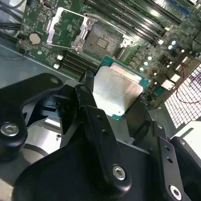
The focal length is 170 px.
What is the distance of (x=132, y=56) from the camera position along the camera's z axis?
1.051ft

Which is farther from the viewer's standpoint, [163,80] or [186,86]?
[163,80]

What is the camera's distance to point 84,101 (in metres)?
0.098

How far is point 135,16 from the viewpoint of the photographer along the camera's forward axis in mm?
279

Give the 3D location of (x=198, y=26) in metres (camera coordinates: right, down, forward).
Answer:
(0.172, -0.129, 0.286)

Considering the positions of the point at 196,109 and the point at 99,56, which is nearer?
the point at 196,109

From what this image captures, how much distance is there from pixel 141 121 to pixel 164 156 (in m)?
0.045

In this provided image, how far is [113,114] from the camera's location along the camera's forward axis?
15.2 centimetres

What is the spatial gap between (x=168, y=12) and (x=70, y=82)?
242 mm

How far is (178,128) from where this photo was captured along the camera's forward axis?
0.270 meters

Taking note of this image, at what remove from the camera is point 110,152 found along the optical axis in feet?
0.227

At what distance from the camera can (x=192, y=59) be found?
0.996ft

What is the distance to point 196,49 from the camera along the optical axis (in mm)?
300

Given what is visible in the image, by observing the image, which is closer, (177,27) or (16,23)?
(177,27)

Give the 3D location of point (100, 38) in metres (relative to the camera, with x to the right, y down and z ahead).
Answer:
(0.000, -0.112, 0.301)

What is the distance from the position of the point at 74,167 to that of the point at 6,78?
0.236 meters

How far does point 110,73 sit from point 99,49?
0.625 ft

